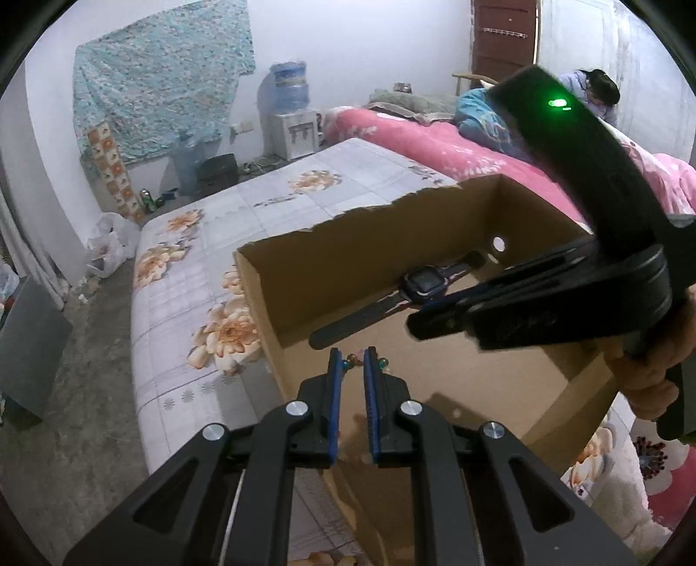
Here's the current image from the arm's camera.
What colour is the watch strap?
The watch strap is black.
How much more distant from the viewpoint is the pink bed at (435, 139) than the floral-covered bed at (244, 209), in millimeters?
95 mm
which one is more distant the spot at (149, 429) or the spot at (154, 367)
the spot at (154, 367)
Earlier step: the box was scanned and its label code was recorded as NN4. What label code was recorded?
The recorded label code was NN4.
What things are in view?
In view are an open cardboard box, a smartwatch, a beaded item, black grippers, a hand, a flowery table or bed cover, a pink bed, a water dispenser and a person in the background.
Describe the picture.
A black gripper points into an open cardboard box holding a smartwatch and a small beaded item, with another black gripper device held at the right and a room with a pink bed behind.
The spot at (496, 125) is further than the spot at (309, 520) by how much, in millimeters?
380 mm
